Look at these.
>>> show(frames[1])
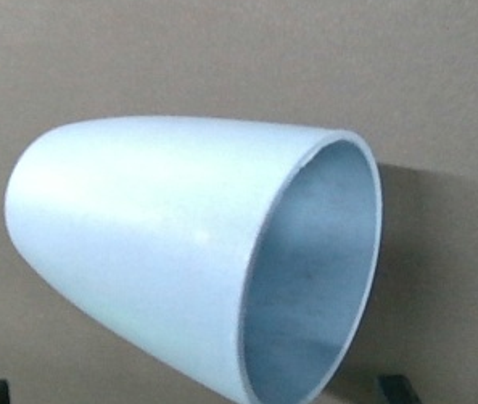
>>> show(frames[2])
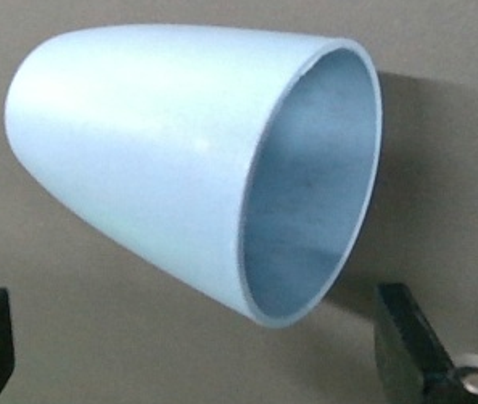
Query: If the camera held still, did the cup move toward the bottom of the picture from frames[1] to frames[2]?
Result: No.
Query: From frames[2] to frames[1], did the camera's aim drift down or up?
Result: Up.
